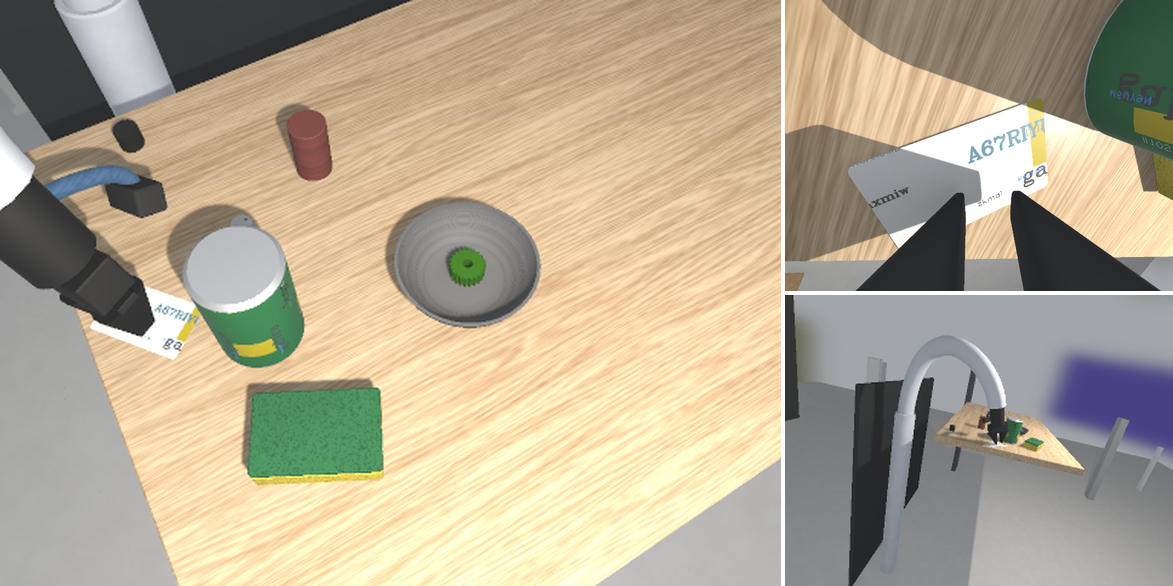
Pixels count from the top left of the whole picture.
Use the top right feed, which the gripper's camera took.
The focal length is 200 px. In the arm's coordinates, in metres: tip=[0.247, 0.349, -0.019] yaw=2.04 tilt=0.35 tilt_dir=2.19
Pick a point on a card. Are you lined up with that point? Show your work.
Card: pixel (955, 167)
Spot straight below the gripper: (980, 193)
Gap right in the picture ≈ -0.012 m
Gap up in the picture ≈ 0.018 m
Picture right, in the arm's axes = (cos(yaw), sin(yaw)) = (cos(2.04), sin(2.04)) = (-0.452, 0.892)
Picture up, in the arm's axes = (-sin(yaw), cos(yaw)) = (-0.892, -0.452)
Move = gap right * picture right + gap up * picture up = -0.012 * (-0.452, 0.892) + 0.018 * (-0.892, -0.452) = (-0.011, -0.019) m
Target = tip + move = (0.247, 0.349) + (-0.011, -0.019) = (0.236, 0.330) m
Length of the move = sqrt((-0.011)^2 + (-0.019)^2) = 0.022 m
Lined up (within 0.02 m)? 0.022 >= 0.02, so no
